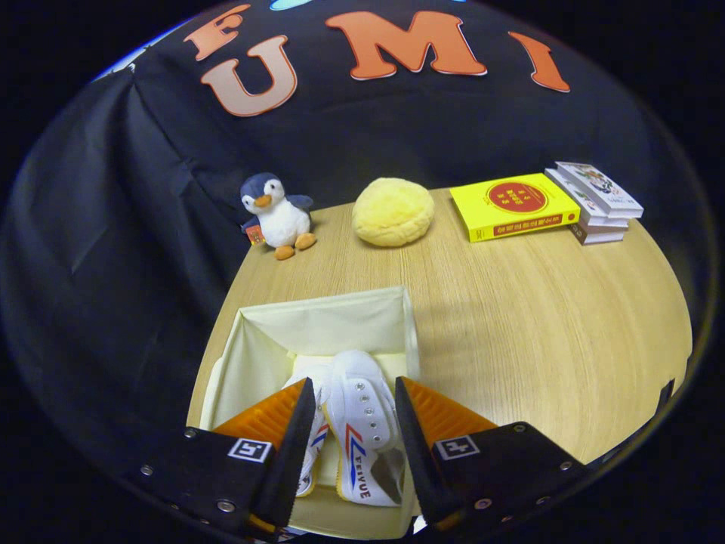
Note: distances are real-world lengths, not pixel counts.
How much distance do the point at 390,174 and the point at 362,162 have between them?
93mm

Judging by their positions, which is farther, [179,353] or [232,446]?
[179,353]

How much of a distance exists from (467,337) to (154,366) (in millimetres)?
961

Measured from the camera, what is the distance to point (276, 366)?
0.304 m

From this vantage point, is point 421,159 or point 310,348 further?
point 421,159

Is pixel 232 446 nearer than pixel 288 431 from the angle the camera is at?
Yes

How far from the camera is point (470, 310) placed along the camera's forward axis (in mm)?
374

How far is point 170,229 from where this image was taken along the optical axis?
720mm

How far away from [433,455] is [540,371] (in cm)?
32.7

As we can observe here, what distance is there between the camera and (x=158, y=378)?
1.889 feet

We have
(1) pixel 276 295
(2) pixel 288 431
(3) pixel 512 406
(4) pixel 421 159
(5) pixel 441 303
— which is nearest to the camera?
(2) pixel 288 431

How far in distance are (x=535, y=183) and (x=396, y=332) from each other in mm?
536

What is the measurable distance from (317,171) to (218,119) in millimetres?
422

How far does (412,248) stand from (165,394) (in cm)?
98.7

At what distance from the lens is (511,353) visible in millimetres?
302

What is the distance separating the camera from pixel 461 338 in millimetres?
346

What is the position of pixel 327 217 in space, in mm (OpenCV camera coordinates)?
(-96, -175, 669)

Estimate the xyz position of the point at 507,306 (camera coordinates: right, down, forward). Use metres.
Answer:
(0.240, 0.062, 0.356)

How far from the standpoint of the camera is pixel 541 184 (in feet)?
1.472

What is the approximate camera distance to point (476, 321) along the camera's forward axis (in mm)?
356

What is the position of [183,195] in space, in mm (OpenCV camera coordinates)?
(-662, -340, 712)

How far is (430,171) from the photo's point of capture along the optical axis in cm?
65.6

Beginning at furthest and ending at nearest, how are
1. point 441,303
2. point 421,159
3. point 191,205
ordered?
1. point 191,205
2. point 421,159
3. point 441,303
